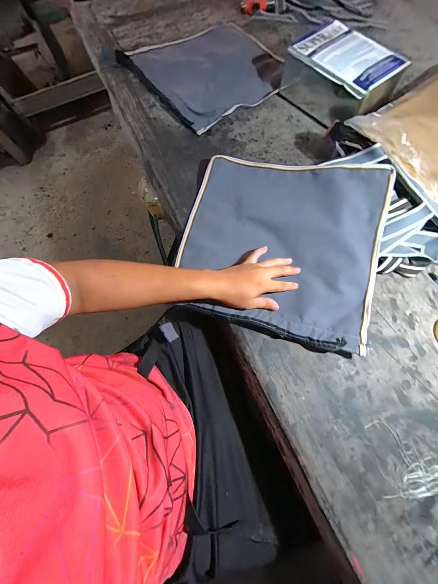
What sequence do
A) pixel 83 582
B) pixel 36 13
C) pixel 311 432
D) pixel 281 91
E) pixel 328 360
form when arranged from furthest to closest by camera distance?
pixel 36 13
pixel 281 91
pixel 328 360
pixel 311 432
pixel 83 582

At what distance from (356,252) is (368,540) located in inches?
17.06

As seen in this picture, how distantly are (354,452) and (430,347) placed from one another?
0.742 feet

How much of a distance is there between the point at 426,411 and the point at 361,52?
738 millimetres

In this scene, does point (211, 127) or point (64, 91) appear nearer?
point (211, 127)

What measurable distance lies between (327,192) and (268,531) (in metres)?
0.619

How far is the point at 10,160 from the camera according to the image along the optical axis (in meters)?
1.641

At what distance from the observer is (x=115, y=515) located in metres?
0.214

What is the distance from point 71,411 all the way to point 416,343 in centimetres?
52.2

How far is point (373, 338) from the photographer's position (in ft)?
1.348

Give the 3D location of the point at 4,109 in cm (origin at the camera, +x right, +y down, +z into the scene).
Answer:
(-156.3, -132.7, 167.2)

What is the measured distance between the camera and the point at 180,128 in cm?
60.5

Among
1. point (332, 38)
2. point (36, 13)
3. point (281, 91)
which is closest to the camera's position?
point (332, 38)

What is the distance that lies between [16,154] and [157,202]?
1.685 metres

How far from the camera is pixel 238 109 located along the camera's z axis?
0.612 meters

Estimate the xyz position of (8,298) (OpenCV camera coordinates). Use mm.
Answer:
(-213, 7, 232)

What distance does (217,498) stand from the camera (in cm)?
37.5

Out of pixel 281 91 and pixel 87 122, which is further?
pixel 87 122

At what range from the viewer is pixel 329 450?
35.3cm

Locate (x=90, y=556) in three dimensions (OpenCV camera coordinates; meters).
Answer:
(-0.095, 0.196, 0.170)

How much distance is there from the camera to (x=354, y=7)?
2.610 feet

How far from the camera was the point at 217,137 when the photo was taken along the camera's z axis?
23.19 inches
